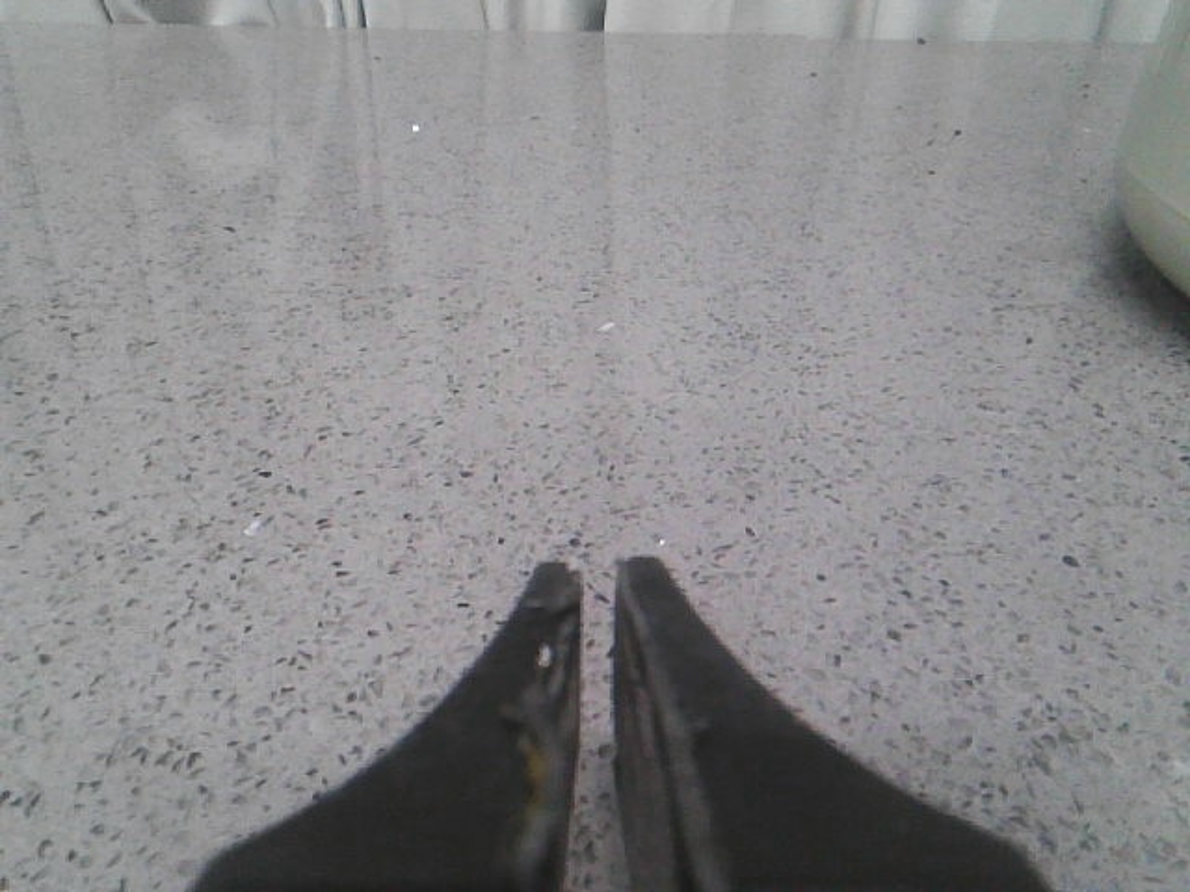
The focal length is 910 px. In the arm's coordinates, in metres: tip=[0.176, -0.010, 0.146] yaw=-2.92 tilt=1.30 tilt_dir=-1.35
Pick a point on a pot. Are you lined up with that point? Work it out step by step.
Pot: pixel (1157, 149)
Spot straight below the gripper: (578, 842)
Gap right in the image ≈ 0.159 m
Gap up in the image ≈ 0.183 m
Image right, in the arm's axes = (cos(yaw), sin(yaw)) = (cos(-2.92), sin(-2.92)) = (-0.976, -0.220)
Image up, in the arm's axes = (-sin(yaw), cos(yaw)) = (0.220, -0.976)
Move = gap right × image right + gap up × image up = 0.159 × (-0.976, -0.220) + 0.183 × (0.220, -0.976) = (-0.115, -0.214) m
Goal = tip + move = (0.176, -0.010) + (-0.115, -0.214) = (0.061, -0.224) m
Length of the move = √((-0.115)² + (-0.214)²) = 0.243 m
Lined up (within 0.02 m)? 0.243 ≥ 0.02, so no
